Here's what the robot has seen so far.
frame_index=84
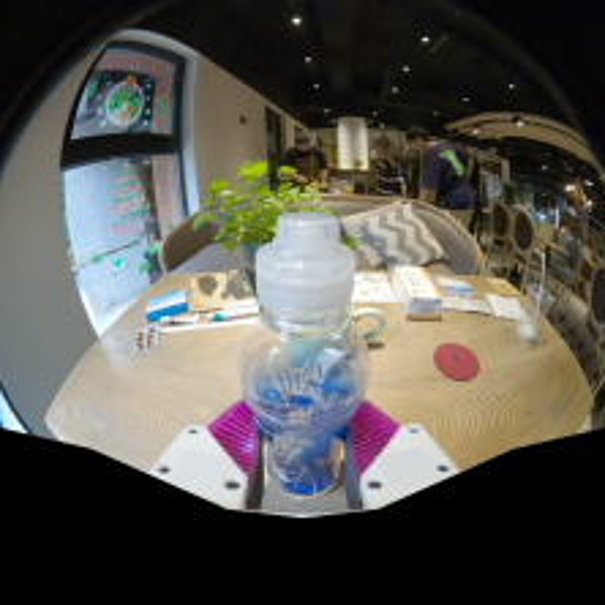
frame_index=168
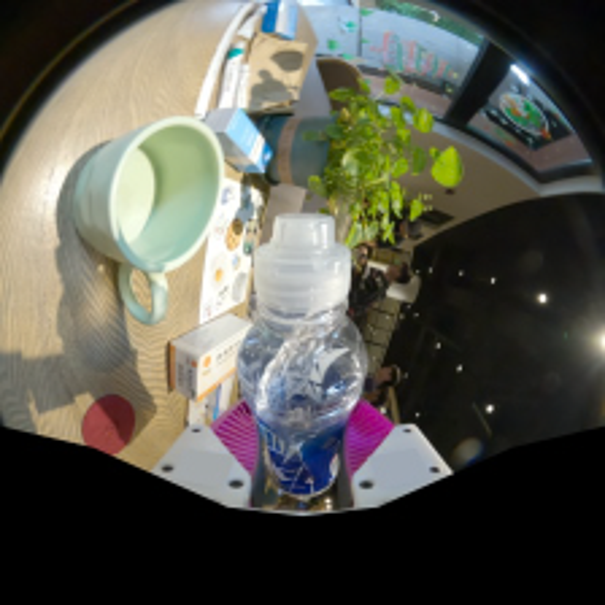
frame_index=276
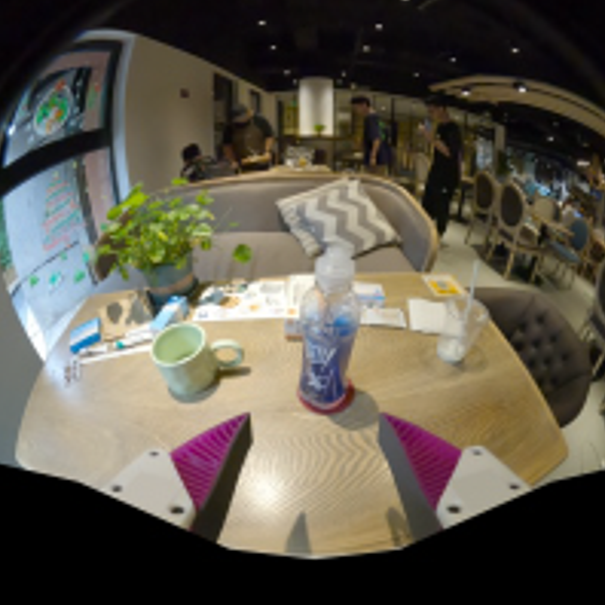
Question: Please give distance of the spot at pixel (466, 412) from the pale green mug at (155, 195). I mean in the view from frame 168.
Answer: 145.5 inches

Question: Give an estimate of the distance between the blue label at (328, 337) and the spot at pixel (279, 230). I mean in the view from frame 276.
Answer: 52.3 inches

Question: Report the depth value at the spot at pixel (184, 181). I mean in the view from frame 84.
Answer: 61.0 inches

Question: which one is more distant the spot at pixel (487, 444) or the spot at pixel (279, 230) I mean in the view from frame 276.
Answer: The spot at pixel (279, 230)

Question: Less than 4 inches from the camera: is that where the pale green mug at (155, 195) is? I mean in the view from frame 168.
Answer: No

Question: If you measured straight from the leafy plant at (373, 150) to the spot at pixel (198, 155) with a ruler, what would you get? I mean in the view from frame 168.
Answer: 9.1 inches

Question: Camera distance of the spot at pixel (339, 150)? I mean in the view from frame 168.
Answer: 10.7 inches

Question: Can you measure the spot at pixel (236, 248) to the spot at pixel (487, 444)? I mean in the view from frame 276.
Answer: 26.1 inches

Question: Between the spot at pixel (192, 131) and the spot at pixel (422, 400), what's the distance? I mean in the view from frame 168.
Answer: 184.7 inches

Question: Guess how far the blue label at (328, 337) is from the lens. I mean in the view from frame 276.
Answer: 11.3 inches

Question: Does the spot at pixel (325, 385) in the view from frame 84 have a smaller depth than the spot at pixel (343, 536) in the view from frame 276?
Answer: Yes

